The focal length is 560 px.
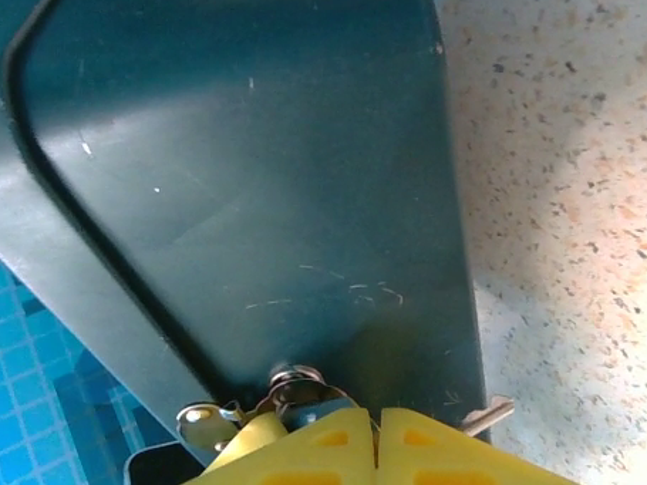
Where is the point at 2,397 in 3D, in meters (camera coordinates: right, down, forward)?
(-0.378, 0.183, 0.688)

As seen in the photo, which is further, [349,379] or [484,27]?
[484,27]

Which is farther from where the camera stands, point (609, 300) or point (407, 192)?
point (609, 300)

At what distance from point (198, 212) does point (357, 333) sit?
0.040 meters

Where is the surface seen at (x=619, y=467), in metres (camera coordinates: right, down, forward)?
(0.104, 0.079, 0.189)

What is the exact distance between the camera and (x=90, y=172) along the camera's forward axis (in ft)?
0.267

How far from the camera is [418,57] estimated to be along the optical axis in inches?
2.99

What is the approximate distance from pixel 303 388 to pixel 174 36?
0.071m

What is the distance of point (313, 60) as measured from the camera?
7.5 centimetres

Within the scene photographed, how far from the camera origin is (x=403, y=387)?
120 mm

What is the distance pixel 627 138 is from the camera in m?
0.131

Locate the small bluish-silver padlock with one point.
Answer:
(316, 410)

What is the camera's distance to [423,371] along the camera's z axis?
0.384ft

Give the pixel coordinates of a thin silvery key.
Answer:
(487, 414)

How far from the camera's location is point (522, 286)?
20.2 centimetres

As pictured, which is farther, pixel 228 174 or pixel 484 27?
pixel 484 27

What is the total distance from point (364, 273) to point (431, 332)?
20mm

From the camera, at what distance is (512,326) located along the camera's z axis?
22.0 centimetres

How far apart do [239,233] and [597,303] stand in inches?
4.89
